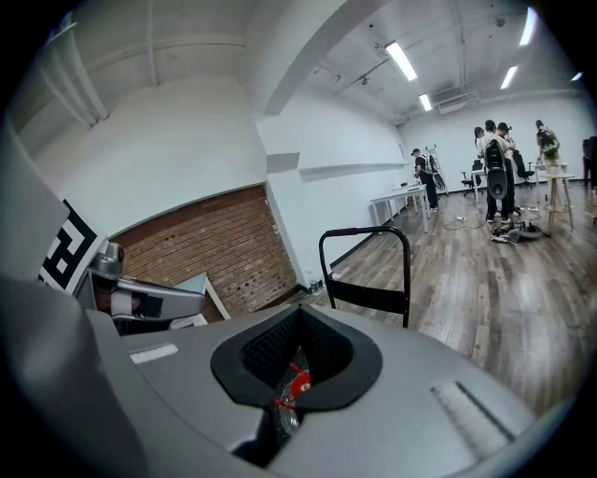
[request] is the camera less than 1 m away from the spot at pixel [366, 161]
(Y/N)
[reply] N
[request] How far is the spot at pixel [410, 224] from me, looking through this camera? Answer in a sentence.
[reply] The spot at pixel [410, 224] is at a depth of 2.46 m.
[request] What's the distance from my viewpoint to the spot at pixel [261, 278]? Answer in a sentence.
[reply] The scene depth at the spot at pixel [261, 278] is 1.50 m.
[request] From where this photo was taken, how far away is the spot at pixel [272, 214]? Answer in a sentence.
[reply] The camera sees the spot at pixel [272, 214] at a depth of 1.58 m.
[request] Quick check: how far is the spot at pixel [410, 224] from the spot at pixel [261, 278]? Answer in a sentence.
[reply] As the crow flies, the spot at pixel [410, 224] to the spot at pixel [261, 278] is 2.99 m.
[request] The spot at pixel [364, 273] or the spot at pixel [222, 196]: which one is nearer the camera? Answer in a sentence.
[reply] Out of the spot at pixel [364, 273] and the spot at pixel [222, 196], closest to the camera is the spot at pixel [222, 196].
